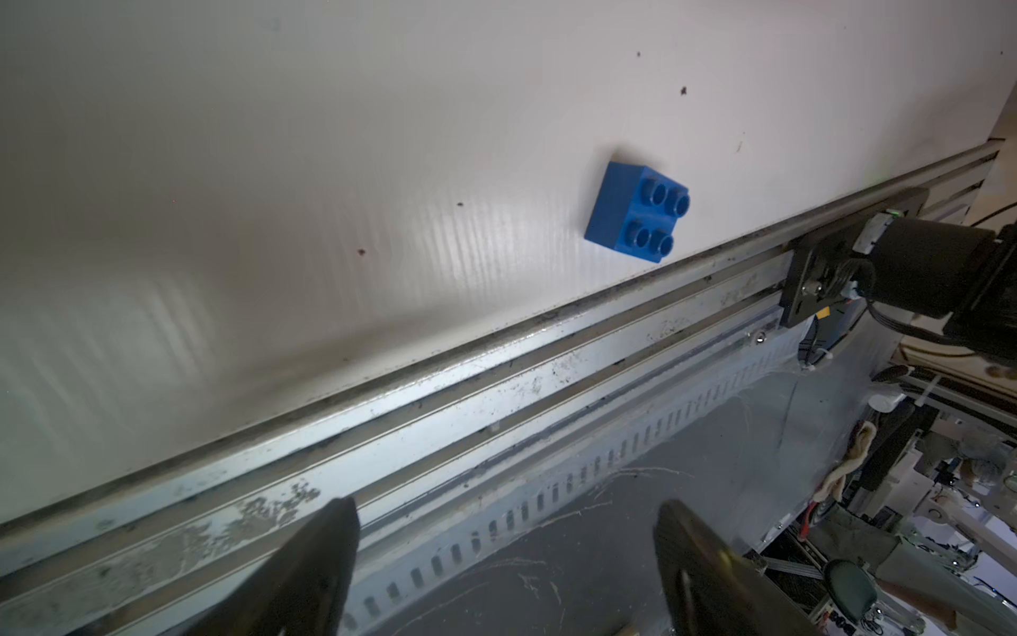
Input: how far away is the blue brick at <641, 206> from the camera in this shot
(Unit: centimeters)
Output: 14.0
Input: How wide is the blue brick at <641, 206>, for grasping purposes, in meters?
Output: 0.035
